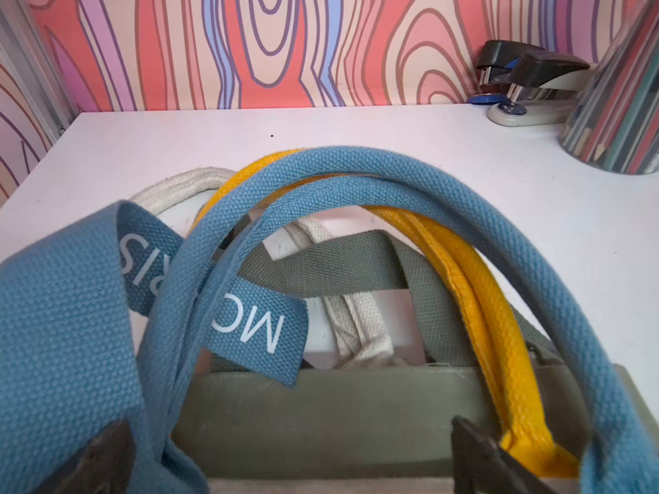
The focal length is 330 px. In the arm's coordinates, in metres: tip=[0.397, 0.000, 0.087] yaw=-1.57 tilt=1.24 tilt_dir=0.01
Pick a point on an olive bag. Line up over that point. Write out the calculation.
Olive bag: pixel (323, 423)
Going straight down, the gripper lands at: (289, 478)
Error right in the image ≈ 0.015 m
Error up in the image ≈ 0.019 m
Image right, in the arm's axes = (cos(yaw), sin(yaw)) = (cos(-1.57), sin(-1.57)) = (0.001, -1.000)
Image up, in the arm's axes = (-sin(yaw), cos(yaw)) = (1.000, 0.001)
Move = error right × image right + error up × image up = 0.015 × (0.001, -1.000) + 0.019 × (1.000, 0.001) = (0.019, -0.015) m
Goal = tip + move = (0.397, 0.000) + (0.019, -0.015) = (0.416, -0.015) m
Distance to move = √(0.019² + (-0.015)²) = 0.024 m
Lined up before the move (within 0.02 m)? 0.024 ≥ 0.02, so no
